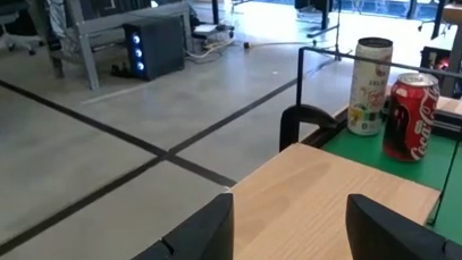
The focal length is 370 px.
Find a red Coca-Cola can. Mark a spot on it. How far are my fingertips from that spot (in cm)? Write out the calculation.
Where the fingertips would meet: pixel (290, 211), depth ≈ 11.0 cm
Red Coca-Cola can: pixel (416, 90), depth ≈ 52.8 cm
Ahead = object depth - fingertip depth = 52.8 - 11.0 = 41.8 cm
Right of the fingertips ≈ 22.0 cm
Down from the fingertips ≈ -10.1 cm
Distance = √(ahead² + right² + down²) = √(41.8² + 22.0² + (-10.1)²) = 48.3 cm
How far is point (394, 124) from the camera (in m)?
0.560
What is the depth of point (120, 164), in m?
2.046
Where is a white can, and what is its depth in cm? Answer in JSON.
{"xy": [370, 76], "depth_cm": 59.9}
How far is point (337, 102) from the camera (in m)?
2.697
